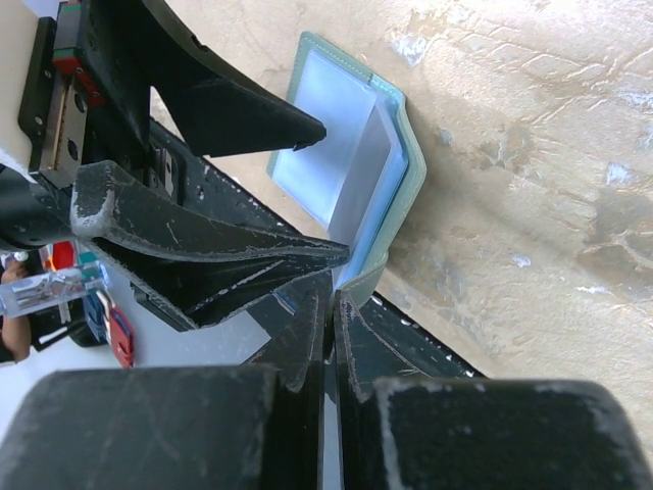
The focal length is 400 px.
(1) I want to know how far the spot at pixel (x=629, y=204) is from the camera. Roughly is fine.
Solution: Depth: 6 inches.
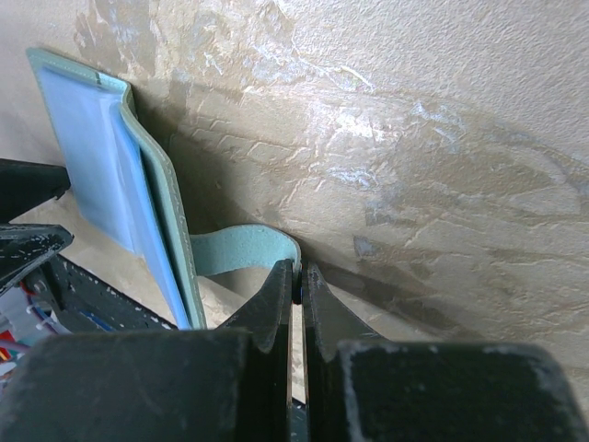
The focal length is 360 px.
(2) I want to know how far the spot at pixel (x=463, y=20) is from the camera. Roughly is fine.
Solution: Depth: 3 inches.
